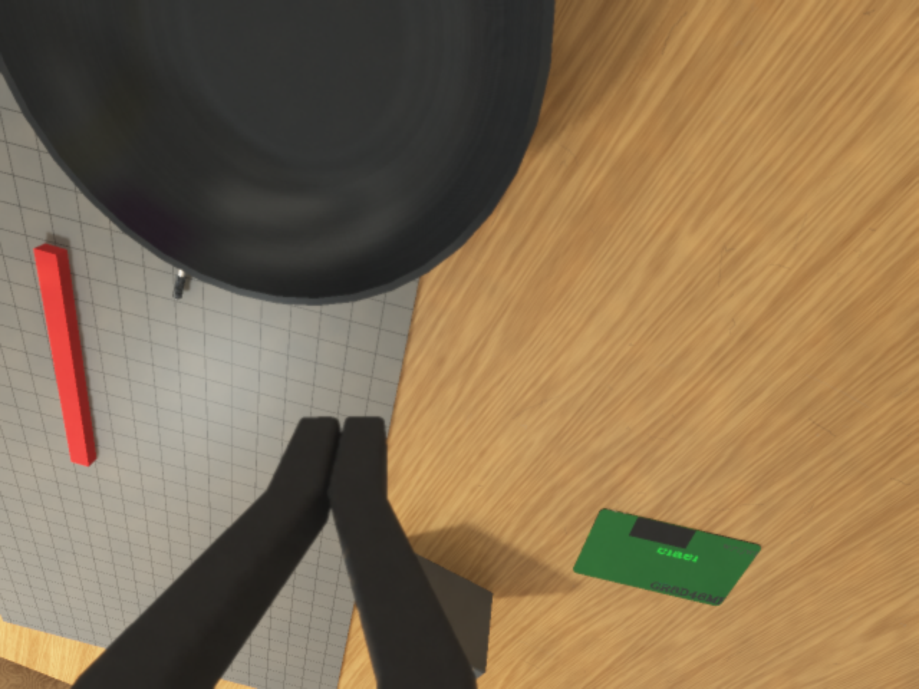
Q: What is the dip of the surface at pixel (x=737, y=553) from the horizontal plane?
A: approximately 0 degrees
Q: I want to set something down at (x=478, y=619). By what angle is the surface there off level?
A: approximately 90 degrees
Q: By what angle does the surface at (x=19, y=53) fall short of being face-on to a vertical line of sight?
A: approximately 60 degrees
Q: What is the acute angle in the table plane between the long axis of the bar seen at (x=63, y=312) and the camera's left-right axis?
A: approximately 76 degrees
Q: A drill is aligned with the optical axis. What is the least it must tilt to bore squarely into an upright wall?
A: approximately 59 degrees
